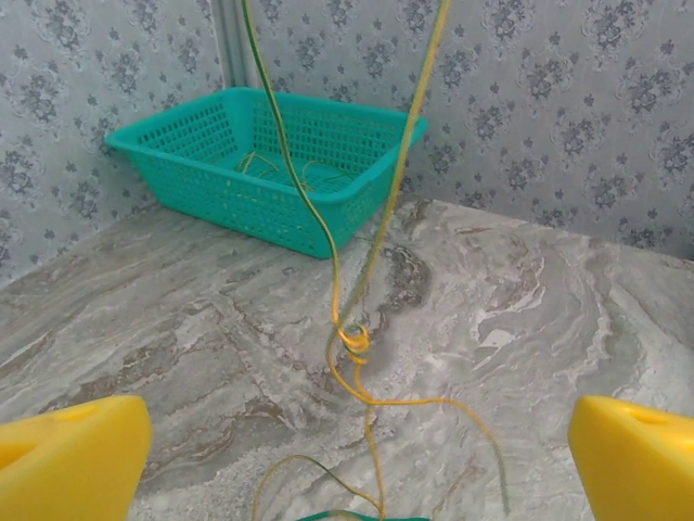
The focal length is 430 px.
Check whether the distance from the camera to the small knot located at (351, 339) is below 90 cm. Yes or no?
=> Yes.
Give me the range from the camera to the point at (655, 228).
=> 56.2 cm.
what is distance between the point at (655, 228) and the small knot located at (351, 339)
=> 45.1 cm.
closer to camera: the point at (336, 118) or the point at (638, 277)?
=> The point at (638, 277).
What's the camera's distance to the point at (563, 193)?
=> 59.4 cm.
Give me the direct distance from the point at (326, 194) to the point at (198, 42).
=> 41.5 cm.
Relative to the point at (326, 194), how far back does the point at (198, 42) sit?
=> 23.6 cm.
